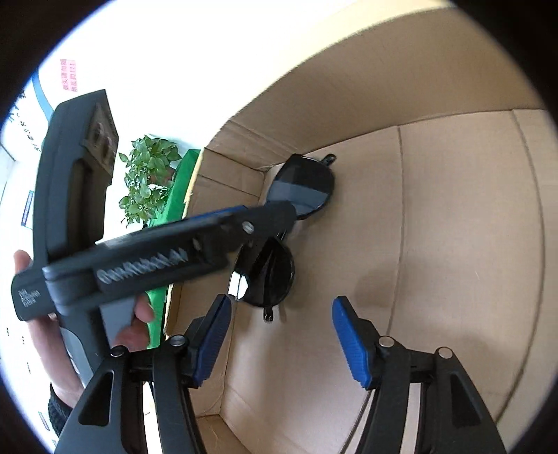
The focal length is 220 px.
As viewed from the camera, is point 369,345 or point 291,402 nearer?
point 369,345

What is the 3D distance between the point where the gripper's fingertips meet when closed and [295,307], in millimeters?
50

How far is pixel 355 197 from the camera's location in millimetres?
149

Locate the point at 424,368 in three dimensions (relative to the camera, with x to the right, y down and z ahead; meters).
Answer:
(0.055, 0.049, 0.057)

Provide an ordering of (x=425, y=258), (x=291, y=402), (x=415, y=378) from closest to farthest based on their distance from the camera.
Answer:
(x=415, y=378) → (x=425, y=258) → (x=291, y=402)

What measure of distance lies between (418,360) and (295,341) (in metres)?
0.115

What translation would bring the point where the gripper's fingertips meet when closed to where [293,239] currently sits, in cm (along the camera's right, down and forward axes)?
(1.1, -3.7, 6.2)

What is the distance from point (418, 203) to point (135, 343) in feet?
0.623

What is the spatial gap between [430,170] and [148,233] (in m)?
0.165

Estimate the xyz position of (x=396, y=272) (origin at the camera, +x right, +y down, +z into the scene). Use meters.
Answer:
(0.071, 0.019, 0.116)

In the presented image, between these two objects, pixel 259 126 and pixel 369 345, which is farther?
pixel 259 126

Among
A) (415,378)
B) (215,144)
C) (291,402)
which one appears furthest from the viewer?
(215,144)

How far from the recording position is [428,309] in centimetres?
9.4

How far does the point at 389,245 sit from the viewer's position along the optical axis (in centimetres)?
12.4

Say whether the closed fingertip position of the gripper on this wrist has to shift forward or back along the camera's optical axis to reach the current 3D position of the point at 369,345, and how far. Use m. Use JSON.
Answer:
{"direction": "back", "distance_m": 0.056}

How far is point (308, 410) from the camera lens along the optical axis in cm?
13.3

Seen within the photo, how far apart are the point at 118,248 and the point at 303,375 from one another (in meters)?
0.156

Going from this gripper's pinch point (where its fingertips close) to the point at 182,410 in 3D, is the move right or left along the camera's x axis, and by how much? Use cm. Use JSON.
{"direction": "left", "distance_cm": 2.9}

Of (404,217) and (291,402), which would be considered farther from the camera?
(291,402)

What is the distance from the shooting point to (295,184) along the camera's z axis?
0.547ft

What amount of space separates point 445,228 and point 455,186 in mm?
28

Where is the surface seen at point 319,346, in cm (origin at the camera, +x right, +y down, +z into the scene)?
(3.0, 8.0, 14.6)

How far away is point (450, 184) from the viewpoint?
97 mm

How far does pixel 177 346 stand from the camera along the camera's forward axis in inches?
2.73

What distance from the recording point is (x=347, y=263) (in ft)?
0.473

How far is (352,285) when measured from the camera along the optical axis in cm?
13.7

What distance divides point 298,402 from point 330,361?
0.054 m
